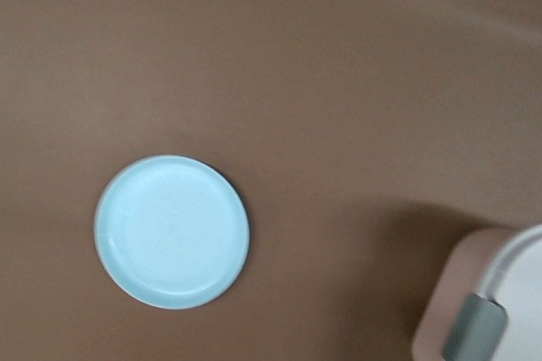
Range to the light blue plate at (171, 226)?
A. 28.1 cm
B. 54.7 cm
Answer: B.
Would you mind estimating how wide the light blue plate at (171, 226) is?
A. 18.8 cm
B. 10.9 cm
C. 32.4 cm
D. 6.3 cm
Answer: A.
